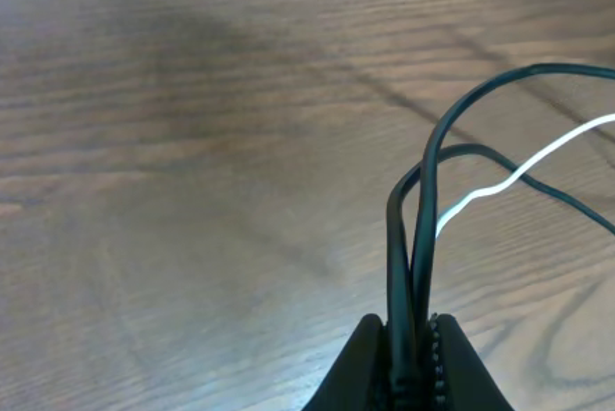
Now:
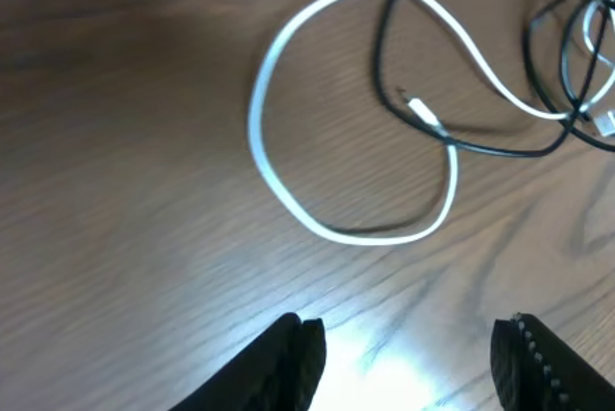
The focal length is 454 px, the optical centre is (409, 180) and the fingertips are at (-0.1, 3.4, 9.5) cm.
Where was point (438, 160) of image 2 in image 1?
[525, 233]
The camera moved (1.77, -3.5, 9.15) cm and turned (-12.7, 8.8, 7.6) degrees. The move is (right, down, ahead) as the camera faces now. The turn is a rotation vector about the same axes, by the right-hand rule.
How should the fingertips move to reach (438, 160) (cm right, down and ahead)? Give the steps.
In image 1: (525, 233)
Lens distortion: small
Corrected for the turn = (525, 233) rotated by (12.7, -8.8, -7.6) degrees = (452, 121)
Parallax in y = 121 - 160 = -39 px
Pixels from centre = 121 - 180 = -59 px
Depth = (focal length × move down - pixels from centre × move ahead) / parallax = (454 × (-3.5) - (-59) × 9.15) / (-39) = (-1589 - (-539.85)) / (-39) = -1049.15 / (-39) = 26.9 cm
Right of the camera = (x - centre x) × depth / focal length = (438 - 409) × 26.9 / 454 = 1.7 cm
Down from the camera = (y - centre y) × depth / focal length = (160 - 180) × 26.9 / 454 = -1.2 cm
From the fingertips = (right, down, depth) - fingertips = (1.7, -1.2, 26.9) - (-0.1, 3.4, 9.5) = (1.8, -4.6, 17.4) cm
Between the fingers? no
